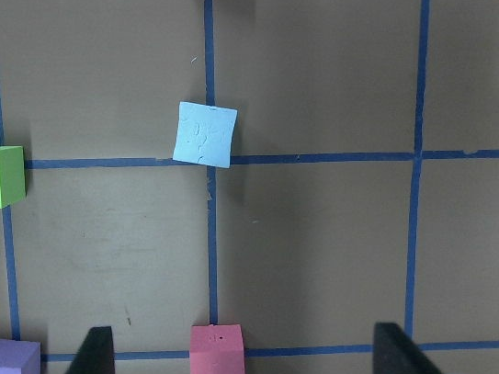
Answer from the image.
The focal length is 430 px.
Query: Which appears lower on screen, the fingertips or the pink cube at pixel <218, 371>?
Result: The pink cube at pixel <218, 371> is lower in the picture.
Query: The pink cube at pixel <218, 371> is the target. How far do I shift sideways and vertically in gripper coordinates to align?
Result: It's 0.3 centimetres to the left and 18.6 centimetres down.
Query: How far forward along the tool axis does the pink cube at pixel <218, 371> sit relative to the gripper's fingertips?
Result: Estimated 28.9 centimetres.
